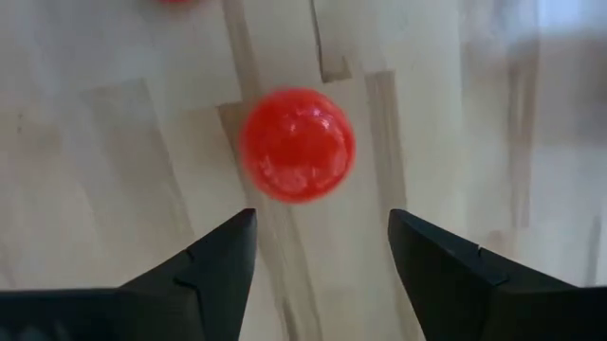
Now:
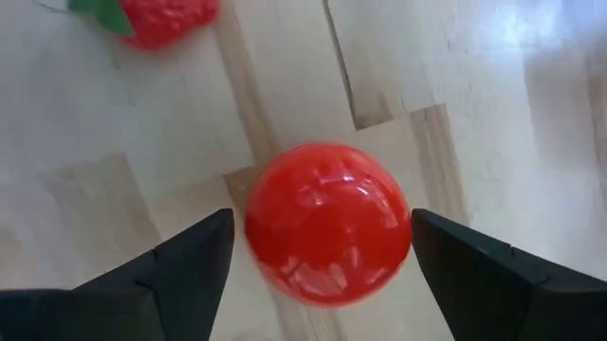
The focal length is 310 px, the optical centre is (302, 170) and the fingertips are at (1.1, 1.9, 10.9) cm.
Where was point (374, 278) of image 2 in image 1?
[323, 184]
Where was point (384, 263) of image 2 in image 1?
[329, 175]
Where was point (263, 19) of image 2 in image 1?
out of view
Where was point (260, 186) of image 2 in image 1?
[248, 118]
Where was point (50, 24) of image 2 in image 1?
out of view
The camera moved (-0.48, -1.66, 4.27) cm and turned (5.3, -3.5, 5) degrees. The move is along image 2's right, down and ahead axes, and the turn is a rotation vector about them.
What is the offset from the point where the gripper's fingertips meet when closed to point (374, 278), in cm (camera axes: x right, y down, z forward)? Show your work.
In image 1: (323, 184)
Lens distortion: small
With the camera's turn undone = (323, 184) rotated by (-5.3, 3.5, -5) degrees = (345, 210)
Parallax in y = 210 - 278 = -68 px
Pixels from centre = 210 - 170 = 40 px
Depth = (focal length × move down - pixels from centre × move ahead) / parallax = (310 × (-1.66) - 40 × 4.27) / (-68) = (-514.6 - 170.8) / (-68) = -685.4 / (-68) = 10.1 cm
Right of the camera = (x - centre x) × depth / focal length = (374 - 302) × 10.1 / 310 = 2.3 cm
Down from the camera = (y - centre y) × depth / focal length = (278 - 170) × 10.1 / 310 = 3.5 cm
From the fingertips = (right, down, depth) - fingertips = (2.3, 3.5, 10.1) - (1.1, 1.9, 10.9) = (1.2, 1.6, -0.8) cm
Between the fingers? maybe
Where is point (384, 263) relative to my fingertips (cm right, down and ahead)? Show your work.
In image 1: (329, 175)
Lens distortion: small
With the camera's turn undone = (329, 175) rotated by (-5.3, 3.5, -5) degrees = (350, 201)
Parallax in y = 201 - 263 = -62 px
Pixels from centre = 201 - 170 = 31 px
Depth = (focal length × move down - pixels from centre × move ahead) / parallax = (310 × (-1.66) - 31 × 4.27) / (-62) = (-514.6 - 132.37) / (-62) = -646.97 / (-62) = 10.4 cm
Right of the camera = (x - centre x) × depth / focal length = (384 - 302) × 10.4 / 310 = 2.8 cm
Down from the camera = (y - centre y) × depth / focal length = (263 - 170) × 10.4 / 310 = 3.1 cm
From the fingertips = (right, down, depth) - fingertips = (2.8, 3.1, 10.4) - (1.1, 1.9, 10.9) = (1.7, 1.2, -0.5) cm
Between the fingers? maybe
